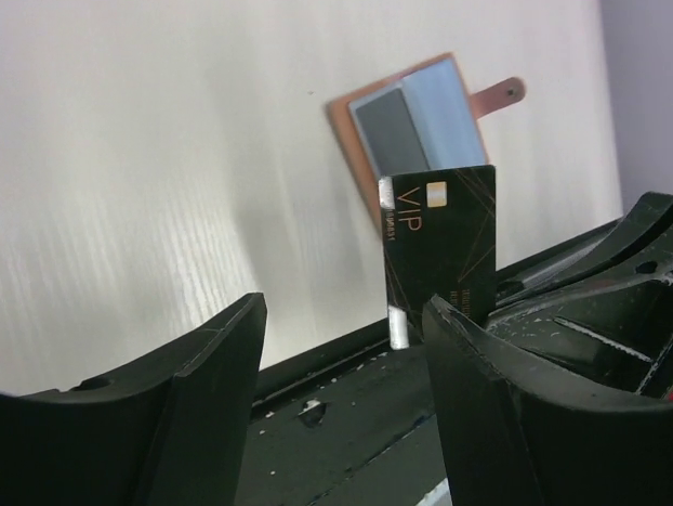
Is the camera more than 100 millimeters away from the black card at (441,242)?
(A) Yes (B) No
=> A
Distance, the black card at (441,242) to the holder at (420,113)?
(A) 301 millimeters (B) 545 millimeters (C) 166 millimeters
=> C
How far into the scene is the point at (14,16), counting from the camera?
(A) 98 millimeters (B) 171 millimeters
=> B
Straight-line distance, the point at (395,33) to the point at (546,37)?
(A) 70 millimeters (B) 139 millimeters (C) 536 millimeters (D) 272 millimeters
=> D
